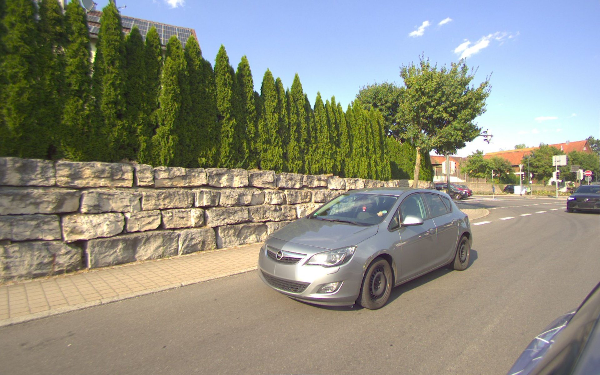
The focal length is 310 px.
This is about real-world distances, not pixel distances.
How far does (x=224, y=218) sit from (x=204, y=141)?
6.53 ft

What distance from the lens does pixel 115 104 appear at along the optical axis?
6.38m

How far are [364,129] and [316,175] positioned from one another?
417 cm

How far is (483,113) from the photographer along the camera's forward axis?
15.1 meters

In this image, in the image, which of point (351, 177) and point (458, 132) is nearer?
point (351, 177)

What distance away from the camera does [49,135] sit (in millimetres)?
5555

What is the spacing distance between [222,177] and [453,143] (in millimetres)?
12154

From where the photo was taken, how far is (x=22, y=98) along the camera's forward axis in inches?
209

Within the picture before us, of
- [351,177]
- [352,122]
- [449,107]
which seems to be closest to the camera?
[351,177]

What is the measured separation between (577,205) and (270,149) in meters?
18.8

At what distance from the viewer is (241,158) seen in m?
8.60

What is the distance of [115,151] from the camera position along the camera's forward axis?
6.31 meters

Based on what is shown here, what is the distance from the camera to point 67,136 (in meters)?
5.74

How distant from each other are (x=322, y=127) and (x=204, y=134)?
4743 mm

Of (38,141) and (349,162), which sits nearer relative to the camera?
(38,141)

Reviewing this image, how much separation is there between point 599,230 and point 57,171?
604 inches

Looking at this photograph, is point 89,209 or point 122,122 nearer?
point 89,209

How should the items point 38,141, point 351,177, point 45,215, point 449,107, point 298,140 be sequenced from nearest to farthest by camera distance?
point 45,215 → point 38,141 → point 298,140 → point 351,177 → point 449,107

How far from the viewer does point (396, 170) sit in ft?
59.6

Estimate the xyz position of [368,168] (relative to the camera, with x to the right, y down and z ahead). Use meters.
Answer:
(3.02, -0.63, 12.99)

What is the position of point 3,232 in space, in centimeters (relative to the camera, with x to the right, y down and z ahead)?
(-445, 70, 472)

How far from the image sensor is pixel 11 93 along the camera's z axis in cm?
525

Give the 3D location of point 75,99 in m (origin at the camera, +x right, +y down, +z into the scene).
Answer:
(-4.21, -1.55, 5.92)
